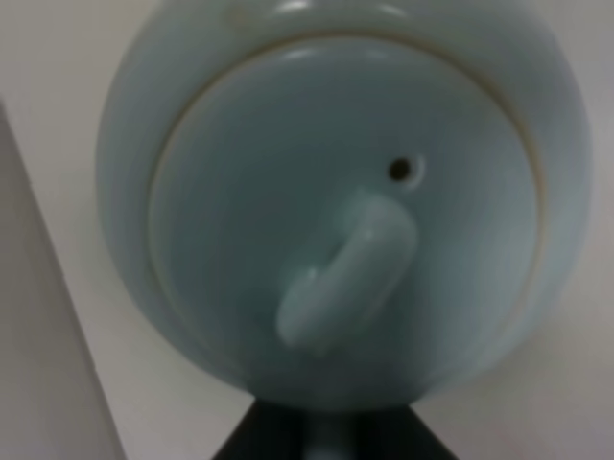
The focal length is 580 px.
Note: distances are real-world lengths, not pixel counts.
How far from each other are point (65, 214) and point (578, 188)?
21.1cm

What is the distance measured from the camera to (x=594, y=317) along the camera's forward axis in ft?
0.58

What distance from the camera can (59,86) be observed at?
24.8cm

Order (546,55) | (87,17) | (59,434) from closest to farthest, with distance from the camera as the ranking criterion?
1. (546,55)
2. (87,17)
3. (59,434)

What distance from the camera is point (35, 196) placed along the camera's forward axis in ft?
0.89

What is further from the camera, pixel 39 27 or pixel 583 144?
pixel 39 27

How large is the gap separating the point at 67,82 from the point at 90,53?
1.9cm

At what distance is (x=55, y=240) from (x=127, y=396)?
3.23 inches

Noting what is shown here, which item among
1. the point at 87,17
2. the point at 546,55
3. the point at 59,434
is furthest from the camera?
the point at 59,434

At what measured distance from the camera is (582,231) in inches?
6.83

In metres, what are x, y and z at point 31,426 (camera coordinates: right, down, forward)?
(-0.153, 0.106, 0.321)

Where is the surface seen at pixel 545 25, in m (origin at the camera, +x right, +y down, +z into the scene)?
(0.065, -0.059, 0.165)

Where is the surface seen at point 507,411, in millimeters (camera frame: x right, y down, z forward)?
(66, 60, 199)

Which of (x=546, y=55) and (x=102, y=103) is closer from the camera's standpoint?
(x=546, y=55)

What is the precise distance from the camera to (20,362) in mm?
307

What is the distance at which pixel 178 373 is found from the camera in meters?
0.26

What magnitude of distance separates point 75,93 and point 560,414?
22.1 cm

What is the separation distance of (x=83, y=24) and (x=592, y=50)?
18.5 centimetres

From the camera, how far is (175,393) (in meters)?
0.27

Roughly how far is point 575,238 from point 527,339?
36mm

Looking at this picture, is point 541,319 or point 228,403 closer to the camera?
point 541,319

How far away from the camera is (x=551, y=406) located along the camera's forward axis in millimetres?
192

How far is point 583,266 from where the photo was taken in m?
0.18
